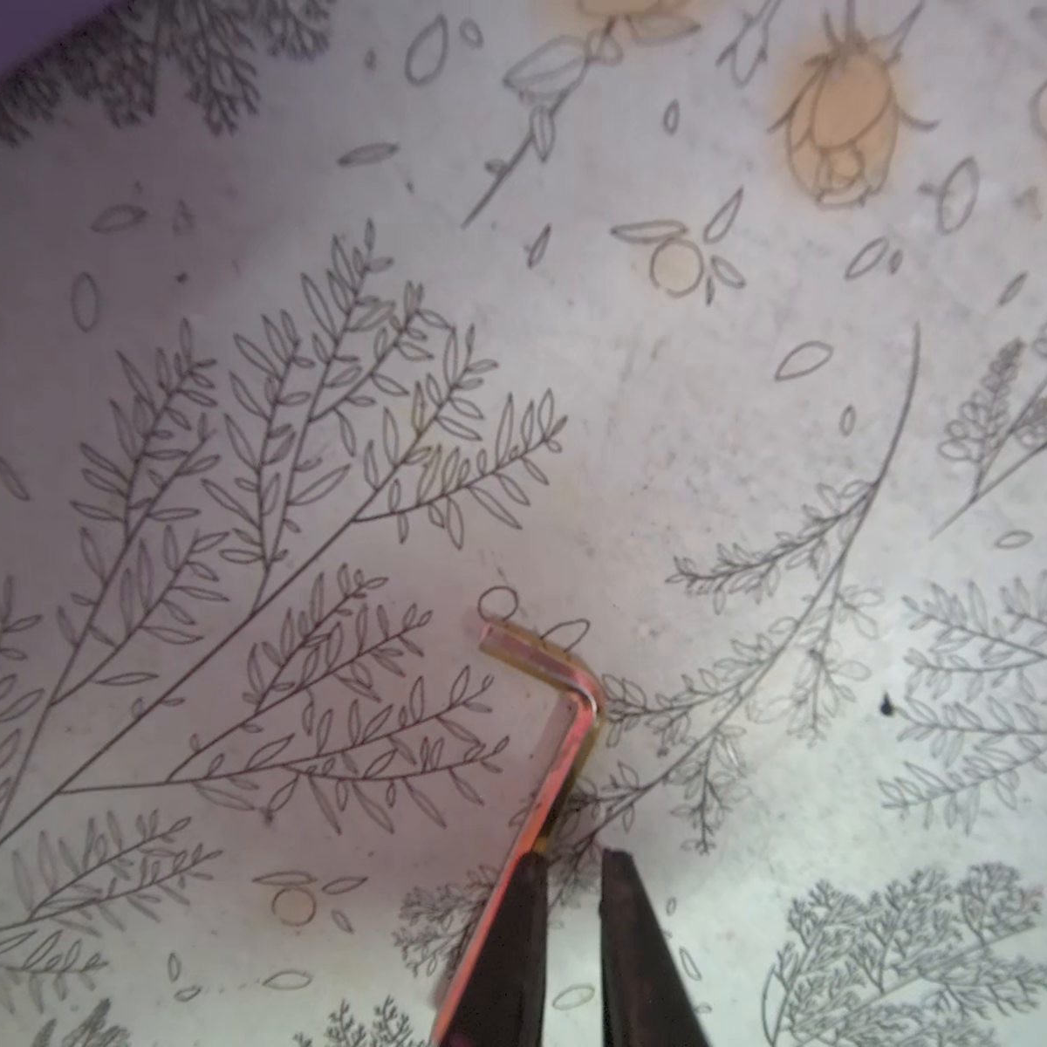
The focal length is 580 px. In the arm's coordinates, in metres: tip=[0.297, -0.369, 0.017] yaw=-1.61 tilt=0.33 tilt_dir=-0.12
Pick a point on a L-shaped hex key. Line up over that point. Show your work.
L-shaped hex key: pixel (580, 735)
Spot straight below the gripper: (571, 853)
Error right in the picture ≈ 0.001 m
Error up in the picture ≈ 0.021 m
Picture right, in the arm's axes = (cos(yaw), sin(yaw)) = (cos(-1.61), sin(-1.61)) = (-0.039, -0.999)
Picture up, in the arm's axes = (-sin(yaw), cos(yaw)) = (0.999, -0.039)
Move = error right · picture right + error up · picture up = 0.001 · (-0.039, -0.999) + 0.021 · (0.999, -0.039) = (0.021, -0.002) m
Goal = tip + move = (0.297, -0.369) + (0.021, -0.002) = (0.318, -0.371) m
Length of the move = √(0.021² + (-0.002)²) = 0.021 m
Lined up already (within 0.02 m)? 0.021 ≥ 0.02, so no
